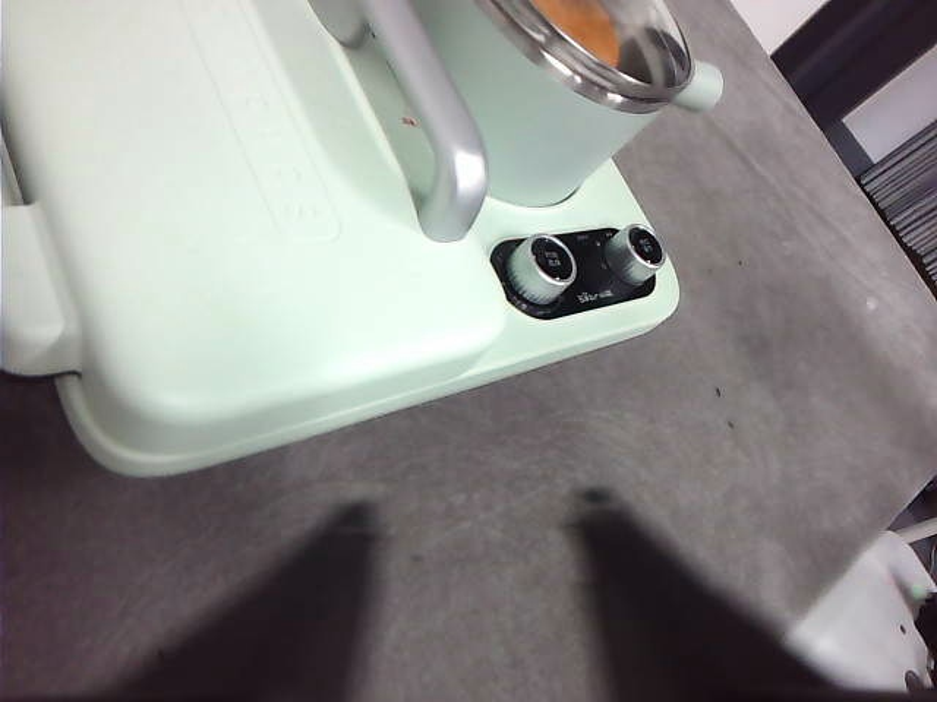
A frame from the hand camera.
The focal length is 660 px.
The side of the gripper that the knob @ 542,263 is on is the right.
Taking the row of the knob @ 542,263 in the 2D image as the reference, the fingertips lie below it.
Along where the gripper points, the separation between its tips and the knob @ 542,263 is 0.221 meters.
